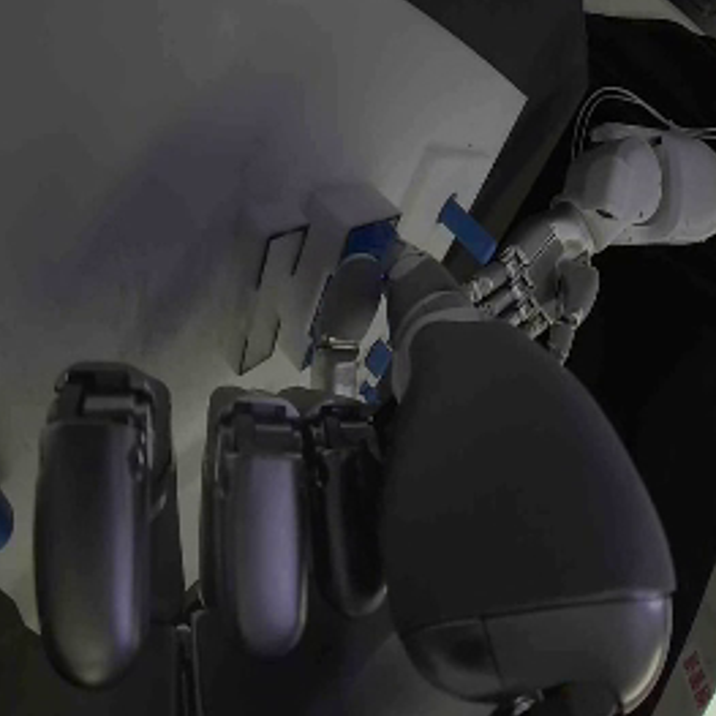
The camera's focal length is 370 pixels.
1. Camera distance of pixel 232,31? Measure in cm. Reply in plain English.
Along the camera's viewing axis, pixel 232,31 is 7.1 centimeters out.
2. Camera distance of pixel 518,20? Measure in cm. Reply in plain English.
Along the camera's viewing axis, pixel 518,20 is 17.7 centimeters out.
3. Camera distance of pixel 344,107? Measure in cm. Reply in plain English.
Along the camera's viewing axis, pixel 344,107 is 11.9 centimeters out.
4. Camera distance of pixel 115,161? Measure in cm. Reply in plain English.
Along the camera's viewing axis, pixel 115,161 is 6.8 centimeters out.
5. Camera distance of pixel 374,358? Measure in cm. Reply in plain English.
Along the camera's viewing axis, pixel 374,358 is 30.9 centimeters out.
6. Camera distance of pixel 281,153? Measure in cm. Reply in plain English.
Along the camera's viewing axis, pixel 281,153 is 11.0 centimeters out.
